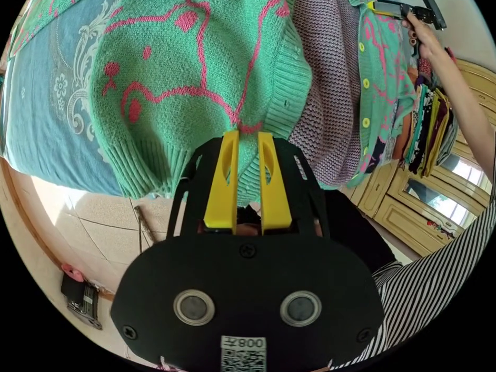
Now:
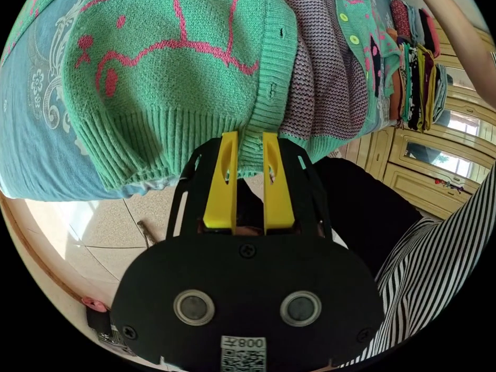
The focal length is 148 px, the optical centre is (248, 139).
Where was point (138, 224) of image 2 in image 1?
[135, 209]
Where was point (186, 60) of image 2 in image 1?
[202, 107]
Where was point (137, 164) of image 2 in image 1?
[155, 184]
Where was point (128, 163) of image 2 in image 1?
[148, 183]
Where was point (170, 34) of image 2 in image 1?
[192, 81]
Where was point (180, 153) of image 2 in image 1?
hidden
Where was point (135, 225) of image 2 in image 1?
[132, 209]
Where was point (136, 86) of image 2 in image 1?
[156, 123]
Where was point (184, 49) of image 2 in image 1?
[202, 97]
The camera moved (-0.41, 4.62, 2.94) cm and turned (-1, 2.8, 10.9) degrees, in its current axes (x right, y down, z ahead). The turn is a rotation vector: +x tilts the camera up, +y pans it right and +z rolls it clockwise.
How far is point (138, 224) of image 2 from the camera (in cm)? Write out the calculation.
Same point in image 1: (135, 209)
Lens distortion: too large to triangulate
Estimated depth ≈ 67.1 cm
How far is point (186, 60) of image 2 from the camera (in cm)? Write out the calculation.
Same point in image 1: (202, 107)
Lens distortion: too large to triangulate
Estimated depth ≈ 11.6 cm
